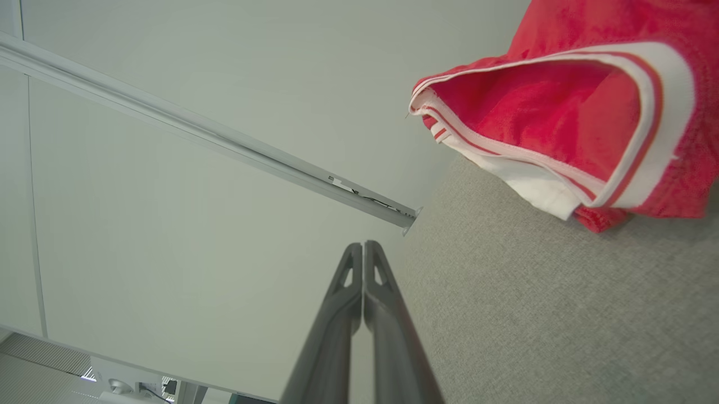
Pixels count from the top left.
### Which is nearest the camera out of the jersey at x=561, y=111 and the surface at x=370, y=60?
The jersey at x=561, y=111 sits closer.

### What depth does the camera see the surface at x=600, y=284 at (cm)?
The depth is 15.1 cm.

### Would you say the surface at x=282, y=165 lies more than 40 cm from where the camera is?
Yes.

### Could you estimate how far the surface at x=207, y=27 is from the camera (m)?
The depth is 0.584 m.

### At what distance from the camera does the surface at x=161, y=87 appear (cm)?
It's roughly 64.3 cm from the lens.

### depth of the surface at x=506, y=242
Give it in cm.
It's about 22.8 cm away.

